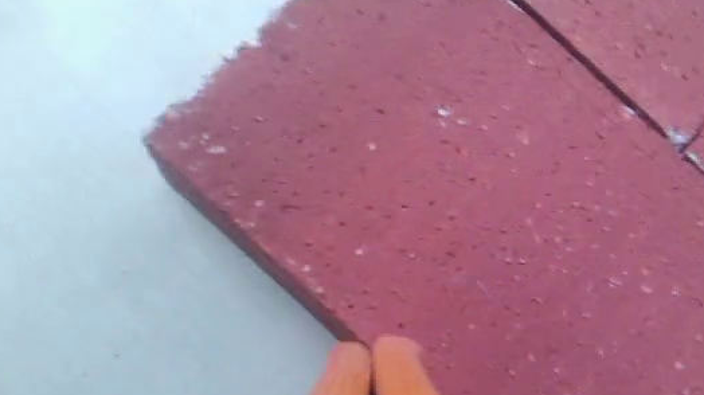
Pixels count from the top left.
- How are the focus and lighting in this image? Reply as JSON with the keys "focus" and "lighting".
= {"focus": "somewhat soft", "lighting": "bright"}
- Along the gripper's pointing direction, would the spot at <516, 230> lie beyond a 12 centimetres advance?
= no
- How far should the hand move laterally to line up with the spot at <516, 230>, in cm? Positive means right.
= 4.4
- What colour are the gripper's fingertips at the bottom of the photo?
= The fingertips are orange.
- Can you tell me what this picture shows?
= It is a close-up of reddish, speckled brick-like blocks on a pale surface, with two orange gripper fingertips at the bottom edge.
